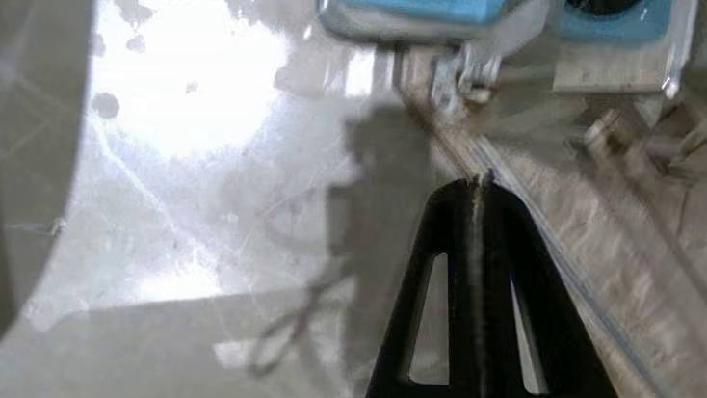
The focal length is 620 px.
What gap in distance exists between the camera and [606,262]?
0.512m

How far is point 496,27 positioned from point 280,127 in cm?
20.9

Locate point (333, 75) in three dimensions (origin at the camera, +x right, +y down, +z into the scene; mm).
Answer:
(-15, -98, 504)

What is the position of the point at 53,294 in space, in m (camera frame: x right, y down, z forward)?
(-0.238, 0.076, 0.513)

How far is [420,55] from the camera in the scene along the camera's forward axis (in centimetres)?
46.3

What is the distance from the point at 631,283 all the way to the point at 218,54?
0.393 metres

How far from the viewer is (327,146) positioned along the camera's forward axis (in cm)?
51.4

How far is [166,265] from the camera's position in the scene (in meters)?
0.518

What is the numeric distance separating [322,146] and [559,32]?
0.252m

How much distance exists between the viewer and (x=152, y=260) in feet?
1.694

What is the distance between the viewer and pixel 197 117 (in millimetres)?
503

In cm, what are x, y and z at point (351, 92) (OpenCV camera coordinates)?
(-0.1, -8.6, 50.8)

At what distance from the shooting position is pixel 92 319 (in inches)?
20.43

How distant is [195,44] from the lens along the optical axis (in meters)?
0.497

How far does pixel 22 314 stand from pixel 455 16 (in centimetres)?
40.9

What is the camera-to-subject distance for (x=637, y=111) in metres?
0.242

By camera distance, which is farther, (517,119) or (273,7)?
(273,7)

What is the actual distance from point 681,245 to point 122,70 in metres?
0.492

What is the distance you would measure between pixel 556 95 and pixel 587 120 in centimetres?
3.0

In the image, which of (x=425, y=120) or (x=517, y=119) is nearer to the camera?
(x=517, y=119)

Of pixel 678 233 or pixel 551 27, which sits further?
pixel 678 233
